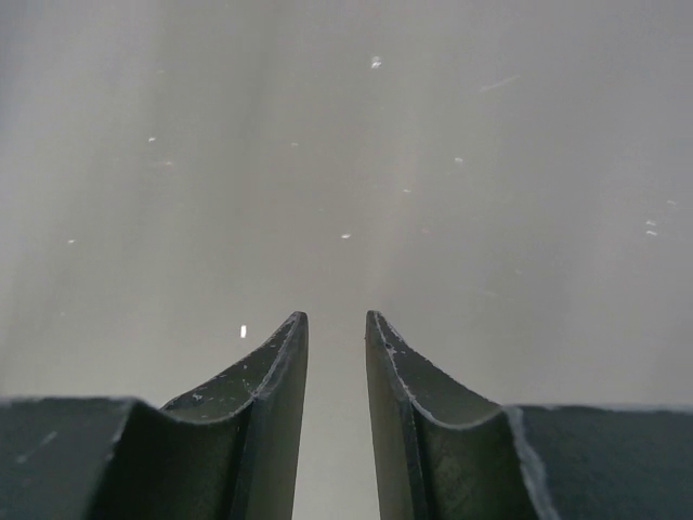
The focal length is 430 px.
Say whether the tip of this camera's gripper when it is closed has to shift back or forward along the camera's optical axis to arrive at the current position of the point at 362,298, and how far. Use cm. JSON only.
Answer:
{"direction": "forward", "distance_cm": 10.9}

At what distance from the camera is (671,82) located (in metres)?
0.227

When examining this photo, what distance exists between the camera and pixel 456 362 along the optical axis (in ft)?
0.813

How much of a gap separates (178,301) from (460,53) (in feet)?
0.771

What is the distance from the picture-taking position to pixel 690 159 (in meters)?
0.226

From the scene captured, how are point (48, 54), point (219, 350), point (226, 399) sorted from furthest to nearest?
point (48, 54) > point (219, 350) > point (226, 399)

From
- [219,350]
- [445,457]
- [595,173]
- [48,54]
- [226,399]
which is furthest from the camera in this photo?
[48,54]

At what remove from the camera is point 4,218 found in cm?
30.5

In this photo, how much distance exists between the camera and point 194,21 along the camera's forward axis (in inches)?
10.97

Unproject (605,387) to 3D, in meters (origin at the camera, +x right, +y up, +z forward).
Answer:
(0.144, -0.069, 0.233)

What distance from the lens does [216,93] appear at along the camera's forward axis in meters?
0.276

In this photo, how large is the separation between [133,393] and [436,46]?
0.975ft

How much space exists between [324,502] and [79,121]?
30.4cm

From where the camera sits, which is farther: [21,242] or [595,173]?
[21,242]

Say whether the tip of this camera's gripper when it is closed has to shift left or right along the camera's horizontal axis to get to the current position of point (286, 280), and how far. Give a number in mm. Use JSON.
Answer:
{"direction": "left", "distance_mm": 34}

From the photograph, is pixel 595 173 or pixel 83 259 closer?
pixel 595 173

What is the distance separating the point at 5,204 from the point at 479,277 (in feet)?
1.096

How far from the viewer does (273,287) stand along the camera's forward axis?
0.269 metres

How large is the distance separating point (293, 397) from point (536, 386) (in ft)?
0.605

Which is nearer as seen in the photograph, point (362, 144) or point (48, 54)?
point (362, 144)

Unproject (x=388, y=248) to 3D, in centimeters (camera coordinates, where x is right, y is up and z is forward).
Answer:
(2.5, 0.9, 25.5)

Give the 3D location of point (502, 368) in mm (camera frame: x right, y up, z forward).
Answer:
(90, -61, 243)

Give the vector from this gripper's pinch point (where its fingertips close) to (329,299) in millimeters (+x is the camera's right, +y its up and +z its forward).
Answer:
(-7, -2, 113)

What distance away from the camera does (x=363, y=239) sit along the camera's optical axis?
0.847 feet

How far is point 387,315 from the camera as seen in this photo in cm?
25.6

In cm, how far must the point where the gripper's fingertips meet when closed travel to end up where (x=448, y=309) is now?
11.9

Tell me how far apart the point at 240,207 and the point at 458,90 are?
0.151m
